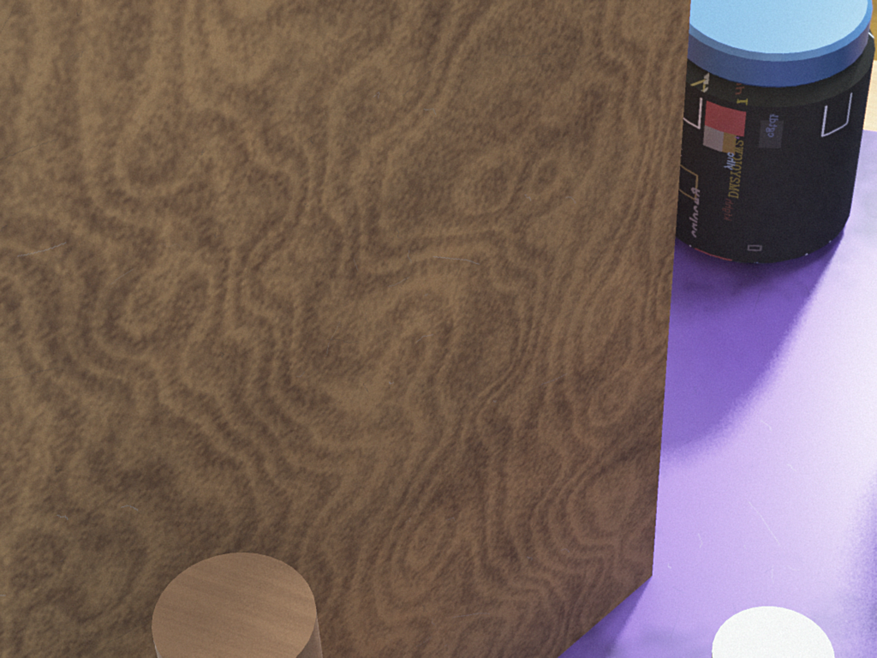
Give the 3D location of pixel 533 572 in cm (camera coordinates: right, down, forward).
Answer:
(2.8, 7.3, 57.5)

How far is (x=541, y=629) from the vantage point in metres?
0.599

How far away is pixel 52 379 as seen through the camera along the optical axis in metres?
0.378

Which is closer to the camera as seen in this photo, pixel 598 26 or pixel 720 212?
pixel 598 26

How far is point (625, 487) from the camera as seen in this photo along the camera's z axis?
59.2 cm

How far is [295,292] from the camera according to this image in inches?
16.57

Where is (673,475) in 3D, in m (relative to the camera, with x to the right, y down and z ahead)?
(0.083, 0.051, 0.672)

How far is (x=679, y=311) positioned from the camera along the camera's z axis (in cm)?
73.0

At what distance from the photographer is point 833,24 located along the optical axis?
68.6 centimetres

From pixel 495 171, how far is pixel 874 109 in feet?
1.323

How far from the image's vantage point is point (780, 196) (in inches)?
28.17

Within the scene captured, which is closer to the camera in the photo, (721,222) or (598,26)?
(598,26)

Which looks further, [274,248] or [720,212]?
[720,212]

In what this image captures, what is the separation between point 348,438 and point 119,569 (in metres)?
0.069

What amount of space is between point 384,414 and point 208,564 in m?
0.120

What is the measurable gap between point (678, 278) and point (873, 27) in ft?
4.484

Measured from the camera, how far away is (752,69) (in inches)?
26.77
